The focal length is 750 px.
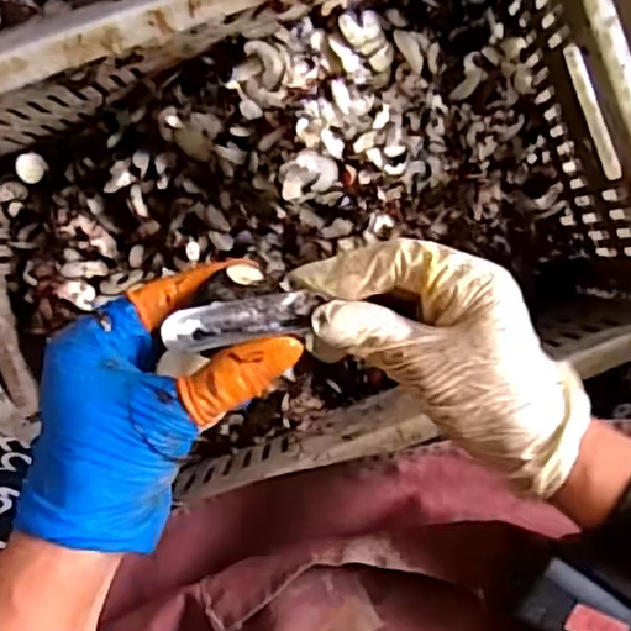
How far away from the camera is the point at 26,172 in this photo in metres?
0.596

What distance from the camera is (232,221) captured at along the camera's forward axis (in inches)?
21.69

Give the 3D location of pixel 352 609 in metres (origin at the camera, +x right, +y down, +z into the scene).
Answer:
(0.017, 0.135, 0.352)

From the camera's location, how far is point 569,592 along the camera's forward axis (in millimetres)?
308

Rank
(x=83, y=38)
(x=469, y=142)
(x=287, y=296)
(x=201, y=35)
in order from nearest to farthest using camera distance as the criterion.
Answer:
(x=287, y=296) → (x=83, y=38) → (x=201, y=35) → (x=469, y=142)

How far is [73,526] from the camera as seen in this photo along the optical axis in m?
0.282

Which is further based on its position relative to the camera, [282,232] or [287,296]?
[282,232]

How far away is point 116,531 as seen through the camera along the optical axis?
0.289 m

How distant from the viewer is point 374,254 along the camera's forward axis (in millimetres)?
315

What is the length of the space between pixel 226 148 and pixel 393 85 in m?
0.130

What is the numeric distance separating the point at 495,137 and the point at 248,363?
392 millimetres

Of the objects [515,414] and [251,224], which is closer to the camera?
[515,414]

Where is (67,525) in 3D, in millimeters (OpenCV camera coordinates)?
(-90, 76, 282)

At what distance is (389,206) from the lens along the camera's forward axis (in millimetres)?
548

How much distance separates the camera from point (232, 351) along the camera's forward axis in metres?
0.296

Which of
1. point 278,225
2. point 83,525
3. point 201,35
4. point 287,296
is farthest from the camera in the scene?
point 278,225

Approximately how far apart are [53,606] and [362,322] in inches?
6.20

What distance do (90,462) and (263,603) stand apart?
0.116m

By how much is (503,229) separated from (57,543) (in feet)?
1.478

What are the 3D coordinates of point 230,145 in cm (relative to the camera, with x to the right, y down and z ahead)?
(-5.8, -11.8, 51.9)

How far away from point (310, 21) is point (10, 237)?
0.944 ft

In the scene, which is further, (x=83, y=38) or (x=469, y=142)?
(x=469, y=142)

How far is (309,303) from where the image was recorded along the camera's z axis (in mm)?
318
